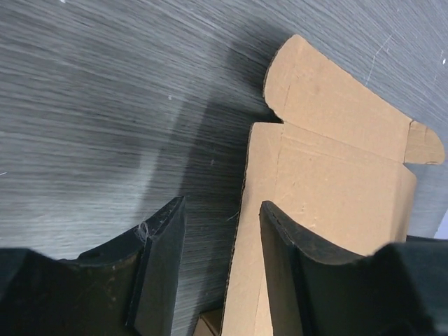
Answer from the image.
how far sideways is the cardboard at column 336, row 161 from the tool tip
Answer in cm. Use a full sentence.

The left/right gap between the gripper fingers and the cardboard at column 336, row 161 measures 10.7cm right.

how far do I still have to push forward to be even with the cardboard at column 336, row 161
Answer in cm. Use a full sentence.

The forward offset of the cardboard at column 336, row 161 from the gripper's fingertips along the approach axis is 8.8cm.

